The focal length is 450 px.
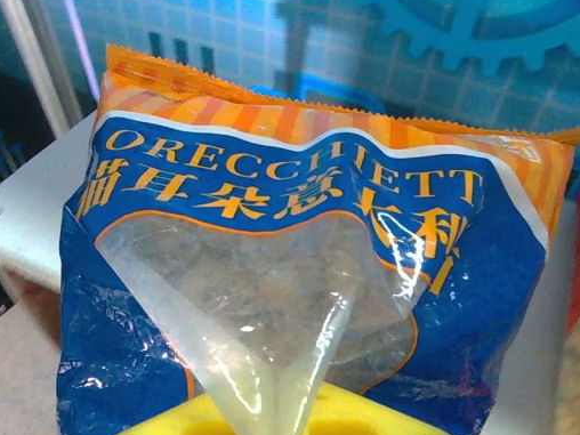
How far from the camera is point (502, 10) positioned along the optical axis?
1.300 feet

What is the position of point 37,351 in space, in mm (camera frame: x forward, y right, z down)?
(578, -339, 179)

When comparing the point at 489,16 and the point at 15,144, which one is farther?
the point at 15,144

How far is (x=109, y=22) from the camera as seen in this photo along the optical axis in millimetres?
618

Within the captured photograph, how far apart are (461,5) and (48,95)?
0.645m

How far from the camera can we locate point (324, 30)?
0.483 meters

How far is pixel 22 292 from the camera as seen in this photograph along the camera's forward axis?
0.317 m

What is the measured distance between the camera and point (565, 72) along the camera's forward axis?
40.3cm

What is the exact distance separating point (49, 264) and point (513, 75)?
16.52 inches

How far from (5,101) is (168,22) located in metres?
0.319

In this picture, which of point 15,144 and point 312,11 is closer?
point 312,11

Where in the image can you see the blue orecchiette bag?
(305, 211)

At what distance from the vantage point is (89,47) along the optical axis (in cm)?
66.9

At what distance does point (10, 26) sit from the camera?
648mm

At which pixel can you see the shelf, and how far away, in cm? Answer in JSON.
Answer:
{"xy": [19, 206], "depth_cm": 28.5}

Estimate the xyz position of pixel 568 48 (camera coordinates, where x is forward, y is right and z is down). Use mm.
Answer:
(392, 238, -145)

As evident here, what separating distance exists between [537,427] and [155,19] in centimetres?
59.0

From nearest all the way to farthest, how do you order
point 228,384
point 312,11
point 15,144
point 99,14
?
point 228,384 → point 312,11 → point 99,14 → point 15,144

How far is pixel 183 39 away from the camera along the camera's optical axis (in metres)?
0.578
